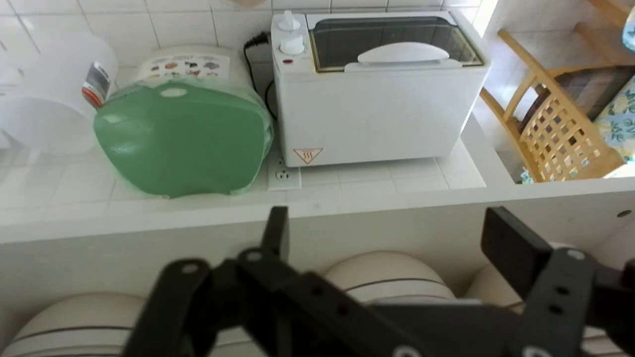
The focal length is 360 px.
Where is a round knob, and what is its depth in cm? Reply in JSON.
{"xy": [289, 24], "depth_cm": 62.0}
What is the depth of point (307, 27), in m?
0.631
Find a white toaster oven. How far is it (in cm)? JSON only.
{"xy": [380, 72], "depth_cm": 56.7}
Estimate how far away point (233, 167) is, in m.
0.649
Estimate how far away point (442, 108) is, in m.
0.645
